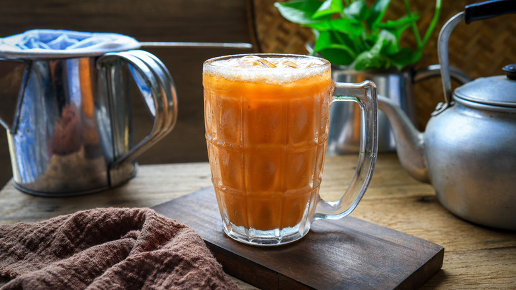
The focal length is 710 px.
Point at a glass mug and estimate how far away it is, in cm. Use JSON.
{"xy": [279, 142], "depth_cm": 50.8}
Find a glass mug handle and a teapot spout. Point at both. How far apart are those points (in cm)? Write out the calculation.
Glass mug handle: pixel (366, 149), depth ≈ 54.7 cm
Teapot spout: pixel (406, 140), depth ≈ 62.4 cm
Offset across the image ≈ 4.8 cm
Depth offset = 62.4 - 54.7 = 7.7 cm
Straight-line distance = √(offset across the image² + depth offset²) = √(4.8² + 7.7²) = 9.1 cm
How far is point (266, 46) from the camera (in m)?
0.912
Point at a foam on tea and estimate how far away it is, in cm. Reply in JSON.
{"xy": [268, 69], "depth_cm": 49.4}
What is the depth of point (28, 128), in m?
0.626
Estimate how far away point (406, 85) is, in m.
0.760
